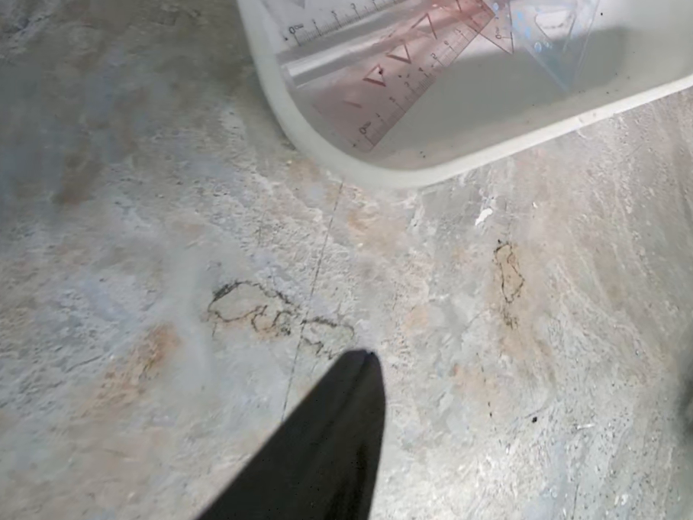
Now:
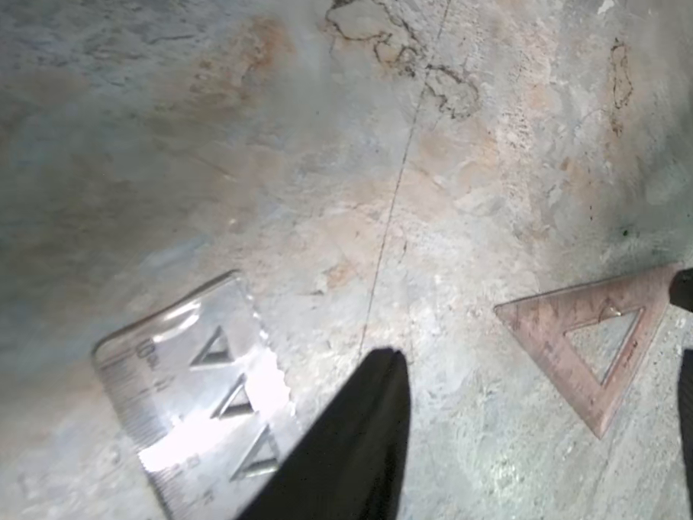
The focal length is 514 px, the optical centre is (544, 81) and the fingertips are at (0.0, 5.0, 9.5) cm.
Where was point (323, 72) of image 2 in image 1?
[207, 353]
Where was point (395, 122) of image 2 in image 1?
[274, 377]
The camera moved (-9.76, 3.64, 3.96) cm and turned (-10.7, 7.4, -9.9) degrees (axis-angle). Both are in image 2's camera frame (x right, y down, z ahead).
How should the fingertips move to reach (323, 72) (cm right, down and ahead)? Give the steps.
In image 1: (207, 353)
Lens distortion: small
Without the rotation = (207, 353) rotated by (10.7, -7.4, 9.9) degrees = (95, 194)
Shift in x = 95 - 323 = -228 px
Pixels from centre = 95 - 544 = -449 px
Depth = (focal length * move right - pixels from centre * move ahead) / shift = (514 * (-9.76) - (-449) * 3.96) / (-228) = (-5016.64 - (-1778.04)) / (-228) = -3238.6 / (-228) = 14.2 cm
Right of the camera = (x - centre x) * depth / focal length = (323 - 544) * 14.2 / 514 = -6.1 cm
Down from the camera = (y - centre y) * depth / focal length = (72 - 81) * 14.2 / 514 = -0.2 cm
Offset = (right, down, depth) - fingertips = (-6.1, -0.2, 14.2) - (0.0, 5.0, 9.5) = (-6.1, -5.2, 4.7) cm
If I closed now, would that point be between the fingertips? no
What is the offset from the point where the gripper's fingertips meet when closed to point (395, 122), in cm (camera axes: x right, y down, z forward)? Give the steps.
In image 1: (274, 377)
Lens distortion: small
Without the rotation = (274, 377) rotated by (10.7, -7.4, 9.9) degrees = (169, 224)
Shift in x = 169 - 395 = -226 px
Pixels from centre = 169 - 544 = -375 px
Depth = (focal length * move right - pixels from centre * move ahead) / shift = (514 * (-9.76) - (-375) * 3.96) / (-226) = (-5016.64 - (-1485)) / (-226) = -3531.64 / (-226) = 15.6 cm
Right of the camera = (x - centre x) * depth / focal length = (395 - 544) * 15.6 / 514 = -4.5 cm
Down from the camera = (y - centre y) * depth / focal length = (122 - 81) * 15.6 / 514 = 1.2 cm
Offset = (right, down, depth) - fingertips = (-4.5, 1.2, 15.6) - (0.0, 5.0, 9.5) = (-4.5, -3.8, 6.1) cm
If I closed now, would that point be between the fingertips? no
